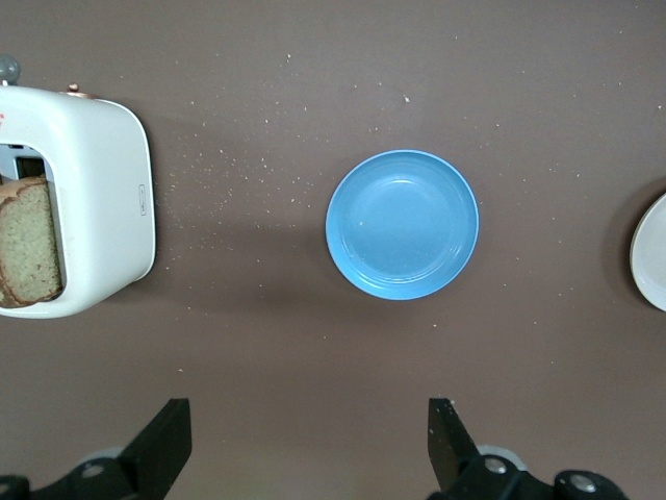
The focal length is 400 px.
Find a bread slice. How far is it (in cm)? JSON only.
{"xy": [28, 252], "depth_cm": 35.4}
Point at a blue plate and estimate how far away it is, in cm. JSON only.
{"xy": [403, 213], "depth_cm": 53.5}
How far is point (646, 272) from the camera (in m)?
0.55
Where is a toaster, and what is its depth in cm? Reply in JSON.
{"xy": [77, 140], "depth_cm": 37.2}
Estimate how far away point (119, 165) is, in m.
0.43
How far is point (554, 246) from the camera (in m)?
0.56
